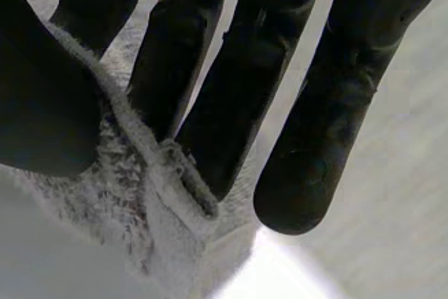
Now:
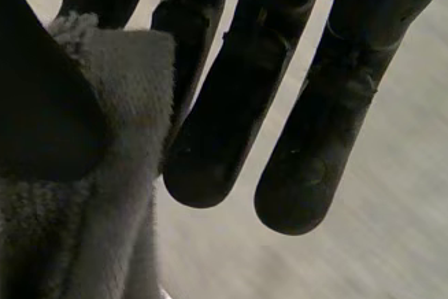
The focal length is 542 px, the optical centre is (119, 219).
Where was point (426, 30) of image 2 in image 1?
out of view
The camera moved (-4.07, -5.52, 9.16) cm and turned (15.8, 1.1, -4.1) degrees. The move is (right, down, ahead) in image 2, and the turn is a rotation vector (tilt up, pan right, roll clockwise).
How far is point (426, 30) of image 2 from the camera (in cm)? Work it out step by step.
Match in image 1: out of view, so can't triangulate
Estimated depth ≈ 50.9 cm
